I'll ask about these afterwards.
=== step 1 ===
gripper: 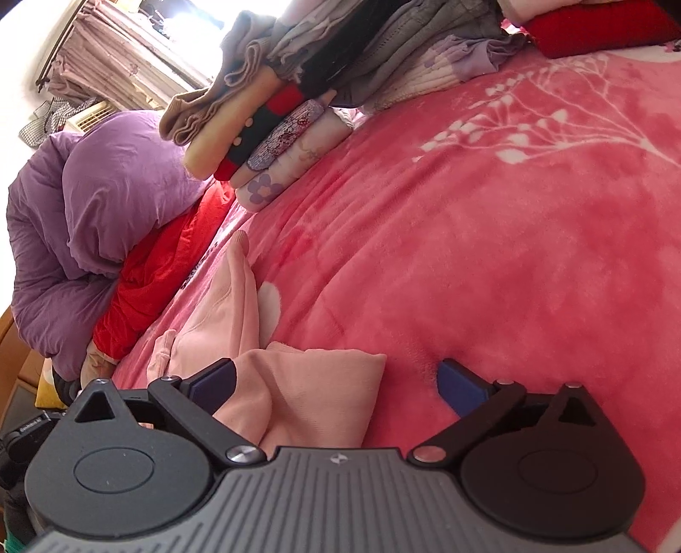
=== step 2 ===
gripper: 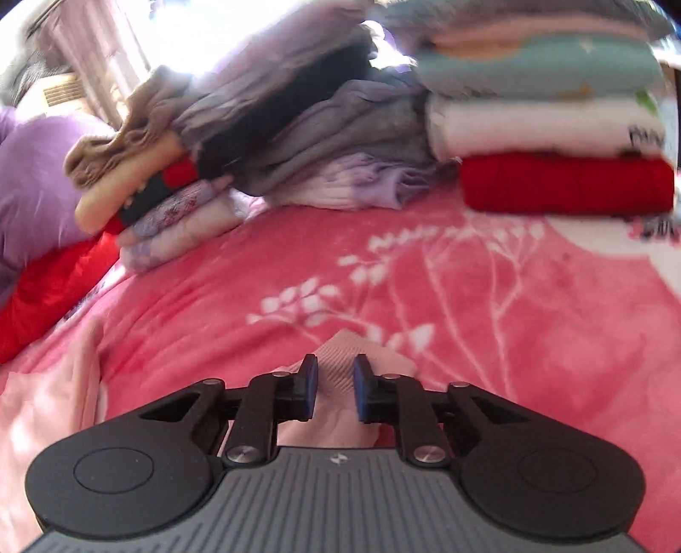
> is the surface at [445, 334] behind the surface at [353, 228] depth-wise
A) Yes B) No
B)
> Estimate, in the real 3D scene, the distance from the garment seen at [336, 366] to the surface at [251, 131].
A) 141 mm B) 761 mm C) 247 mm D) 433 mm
C)
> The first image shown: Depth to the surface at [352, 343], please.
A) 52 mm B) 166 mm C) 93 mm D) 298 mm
B)
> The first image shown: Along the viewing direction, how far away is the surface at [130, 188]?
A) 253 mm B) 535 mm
B)
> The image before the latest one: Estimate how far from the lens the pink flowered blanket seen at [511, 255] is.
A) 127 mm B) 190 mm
A)
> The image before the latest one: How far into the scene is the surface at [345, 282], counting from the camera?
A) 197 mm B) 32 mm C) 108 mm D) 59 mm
A)
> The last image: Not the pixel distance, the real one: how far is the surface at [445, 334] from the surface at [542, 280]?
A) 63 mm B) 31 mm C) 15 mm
A)
